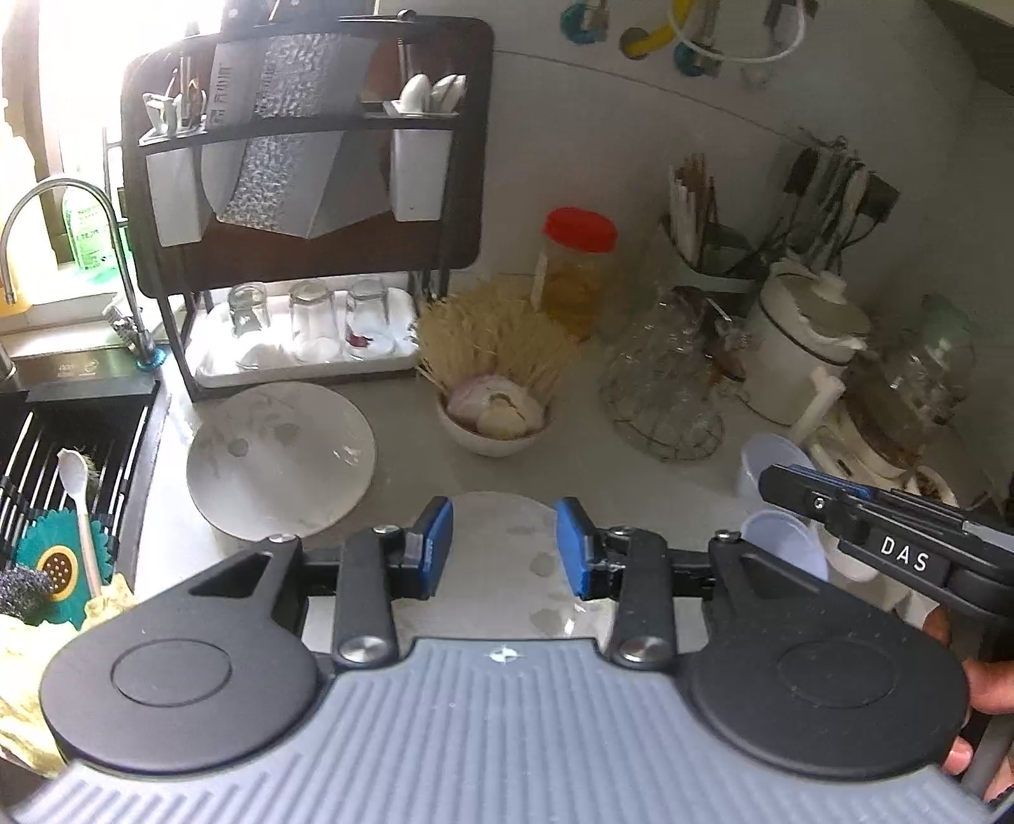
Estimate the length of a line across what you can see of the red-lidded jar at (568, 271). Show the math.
Real span ~ 9.3 cm
Opposite edges: (536, 266), (608, 279)
Span in pixels = sqrt((608 - 536)**2 + (279 - 266)**2) = 73 px
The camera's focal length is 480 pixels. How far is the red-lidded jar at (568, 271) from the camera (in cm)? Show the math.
Depth = focal length * real span / span in pixels = 480 * 9.3 / 73 = 61.2 cm
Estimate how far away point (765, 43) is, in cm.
44.7
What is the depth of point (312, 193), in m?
0.360
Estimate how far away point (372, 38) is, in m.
0.287
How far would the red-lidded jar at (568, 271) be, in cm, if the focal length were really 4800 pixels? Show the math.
Depth = focal length * real span / span in pixels = 4800 * 9.3 / 73 = 611.5 cm
